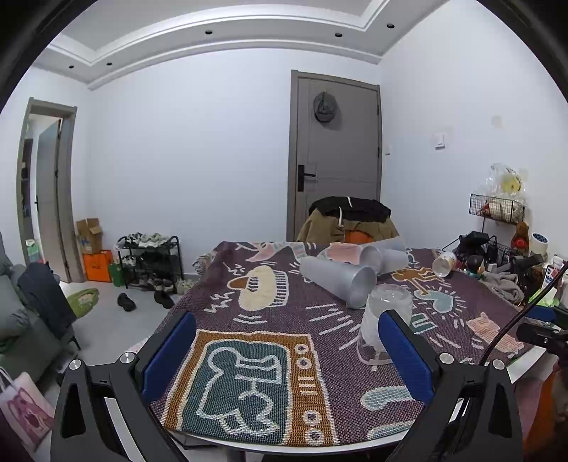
Compare point (398,149) with point (218,220): which one is closer to the camera?
point (398,149)
What depth does the camera see point (414,123) at, in meters? Digits only.
1.23
What's the depth to point (188,149), in meters? Digits only.
1.67
Is the separation between point (355,84) and the camera under 4 m? Answer yes or no.
Yes.
Point (344,309) — depth, in meters? Digits only.
0.40
